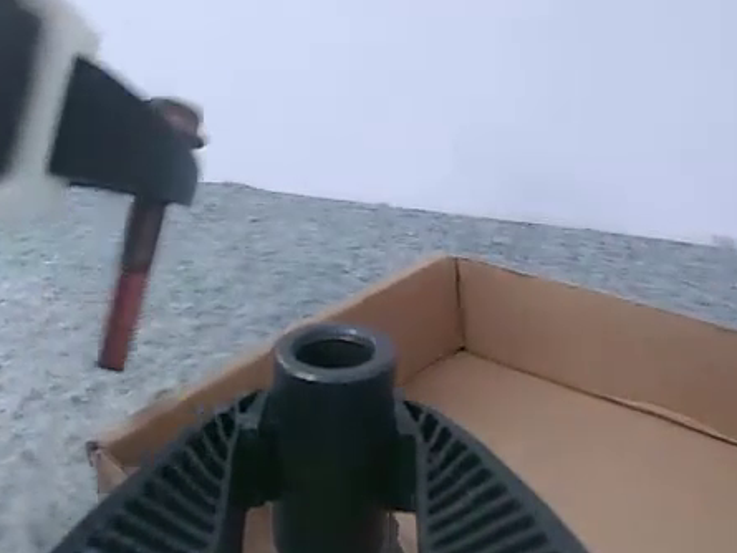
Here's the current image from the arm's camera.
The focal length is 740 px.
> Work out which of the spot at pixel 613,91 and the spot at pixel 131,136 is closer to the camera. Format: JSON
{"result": "spot at pixel 131,136"}
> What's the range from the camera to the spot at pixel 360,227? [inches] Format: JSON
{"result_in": 18.5}
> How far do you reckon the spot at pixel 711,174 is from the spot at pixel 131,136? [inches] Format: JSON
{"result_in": 14.5}
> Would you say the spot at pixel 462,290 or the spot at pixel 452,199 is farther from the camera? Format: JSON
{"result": "spot at pixel 452,199"}
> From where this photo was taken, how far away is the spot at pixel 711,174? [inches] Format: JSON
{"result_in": 16.8}
